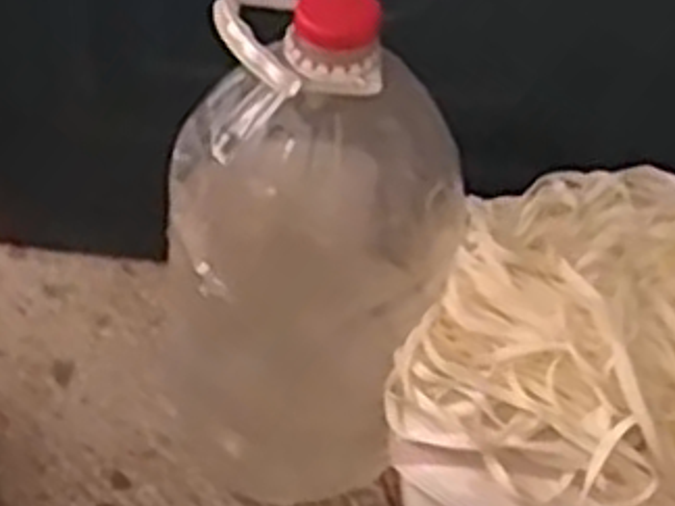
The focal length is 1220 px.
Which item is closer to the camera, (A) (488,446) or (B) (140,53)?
(A) (488,446)

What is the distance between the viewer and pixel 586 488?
770mm

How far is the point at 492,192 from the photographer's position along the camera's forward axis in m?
0.892

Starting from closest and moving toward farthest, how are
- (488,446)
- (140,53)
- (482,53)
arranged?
(488,446) < (482,53) < (140,53)

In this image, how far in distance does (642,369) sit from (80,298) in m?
0.517

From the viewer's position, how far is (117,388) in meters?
1.034

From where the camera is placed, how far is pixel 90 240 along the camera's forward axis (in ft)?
3.659

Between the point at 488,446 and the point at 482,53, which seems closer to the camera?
the point at 488,446

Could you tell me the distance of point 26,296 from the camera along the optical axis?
3.590 feet

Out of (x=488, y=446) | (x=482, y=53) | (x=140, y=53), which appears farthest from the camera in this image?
(x=140, y=53)

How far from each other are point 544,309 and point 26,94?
18.76 inches

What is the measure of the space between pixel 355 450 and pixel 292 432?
0.183 ft

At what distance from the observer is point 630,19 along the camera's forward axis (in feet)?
2.661

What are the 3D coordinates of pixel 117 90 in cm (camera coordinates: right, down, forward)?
(-17.7, -13.0, 98.4)

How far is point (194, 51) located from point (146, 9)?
4.7cm

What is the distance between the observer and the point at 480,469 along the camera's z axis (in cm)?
77.9

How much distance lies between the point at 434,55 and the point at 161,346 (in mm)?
356

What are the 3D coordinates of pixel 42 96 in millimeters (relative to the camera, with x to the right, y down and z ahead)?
(-246, -130, 1014)

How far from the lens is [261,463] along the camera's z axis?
1006 millimetres

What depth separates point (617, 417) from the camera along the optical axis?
0.779 meters

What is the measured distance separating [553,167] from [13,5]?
426mm

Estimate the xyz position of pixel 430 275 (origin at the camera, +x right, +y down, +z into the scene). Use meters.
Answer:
(0.058, 0.016, 0.806)
